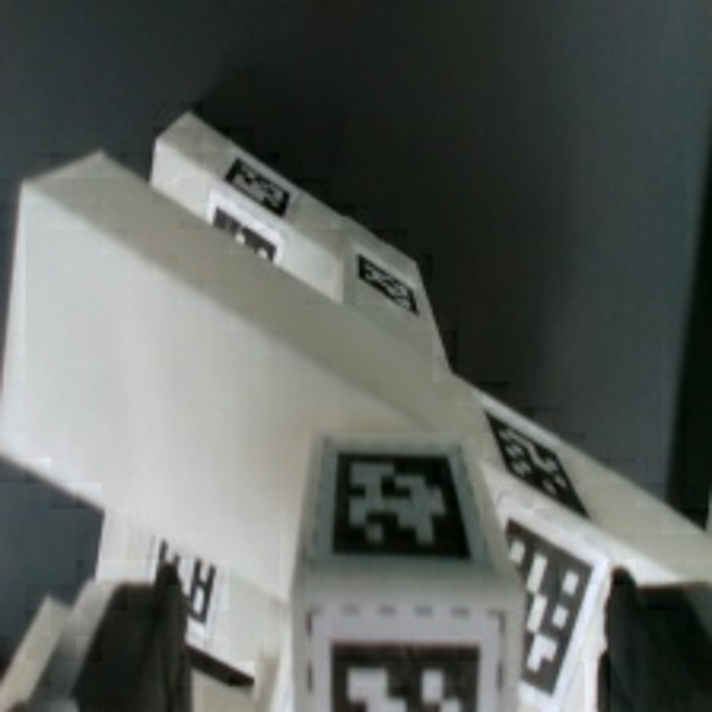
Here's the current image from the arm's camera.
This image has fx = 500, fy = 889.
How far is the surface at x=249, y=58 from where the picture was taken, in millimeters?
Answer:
182 millimeters.
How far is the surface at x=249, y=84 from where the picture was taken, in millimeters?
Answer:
183 millimeters.
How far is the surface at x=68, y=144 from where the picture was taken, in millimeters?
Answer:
185 millimeters.
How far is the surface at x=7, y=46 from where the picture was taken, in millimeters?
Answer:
179 millimeters.
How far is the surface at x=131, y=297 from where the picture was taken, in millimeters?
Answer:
92 millimeters.
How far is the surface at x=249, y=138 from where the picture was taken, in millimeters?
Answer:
187 millimeters.
